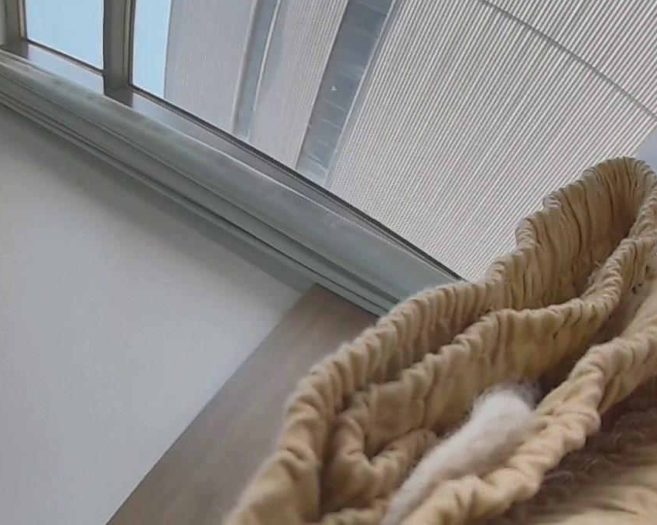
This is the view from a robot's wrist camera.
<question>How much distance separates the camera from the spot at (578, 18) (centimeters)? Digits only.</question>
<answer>72</answer>
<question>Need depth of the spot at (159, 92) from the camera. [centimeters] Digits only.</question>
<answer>151</answer>
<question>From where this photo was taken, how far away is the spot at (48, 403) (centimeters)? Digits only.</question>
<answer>90</answer>
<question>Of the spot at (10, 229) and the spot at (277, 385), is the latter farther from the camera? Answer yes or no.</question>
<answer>No</answer>
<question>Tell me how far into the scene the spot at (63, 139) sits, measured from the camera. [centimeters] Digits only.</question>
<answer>171</answer>
